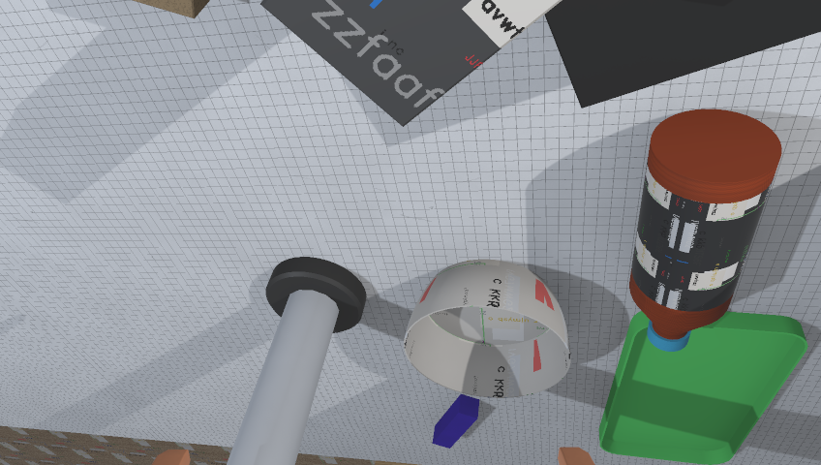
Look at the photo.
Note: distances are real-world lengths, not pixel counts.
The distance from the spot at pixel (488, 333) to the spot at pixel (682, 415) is 23 centimetres.
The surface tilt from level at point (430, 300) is 83 degrees.
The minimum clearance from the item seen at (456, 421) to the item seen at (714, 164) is 24 centimetres.
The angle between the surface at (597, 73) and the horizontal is 0 degrees.
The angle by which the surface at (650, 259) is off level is 55 degrees.
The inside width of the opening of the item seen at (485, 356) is 13 centimetres.
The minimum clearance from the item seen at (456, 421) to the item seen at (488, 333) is 11 centimetres.
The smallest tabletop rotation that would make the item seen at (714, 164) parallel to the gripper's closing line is 80 degrees.
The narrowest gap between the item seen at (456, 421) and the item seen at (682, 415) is 13 centimetres.
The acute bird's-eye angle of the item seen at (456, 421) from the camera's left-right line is 73 degrees.
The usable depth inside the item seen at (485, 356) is 5 centimetres.
